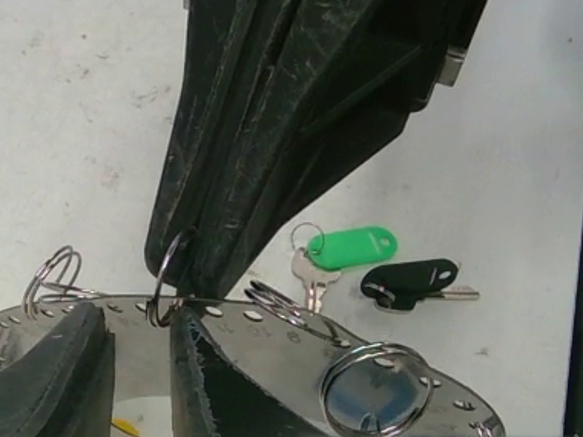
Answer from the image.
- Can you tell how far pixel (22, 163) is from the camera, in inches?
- 15.1 inches
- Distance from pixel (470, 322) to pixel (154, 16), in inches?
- 12.3 inches
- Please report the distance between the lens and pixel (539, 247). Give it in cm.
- 38.1 centimeters
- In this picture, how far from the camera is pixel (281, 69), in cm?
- 13.2 centimeters
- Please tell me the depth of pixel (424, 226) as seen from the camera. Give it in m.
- 0.383 meters
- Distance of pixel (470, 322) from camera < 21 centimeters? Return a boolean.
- false
